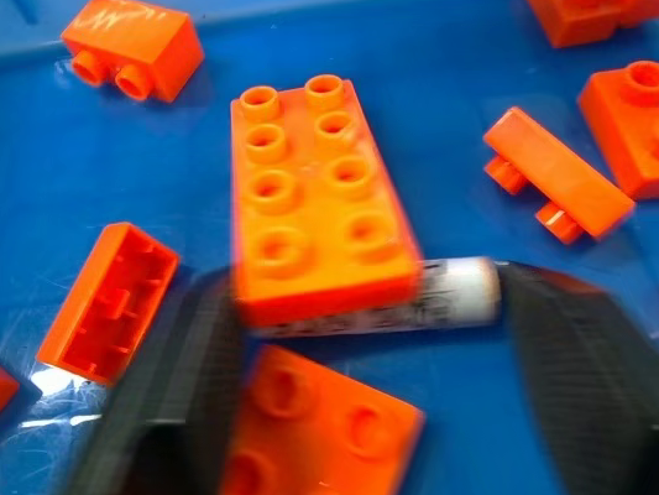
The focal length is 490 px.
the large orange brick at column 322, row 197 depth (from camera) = 10 cm
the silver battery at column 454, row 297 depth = 10 cm
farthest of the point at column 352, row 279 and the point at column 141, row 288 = the point at column 141, row 288
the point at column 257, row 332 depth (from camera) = 10 cm
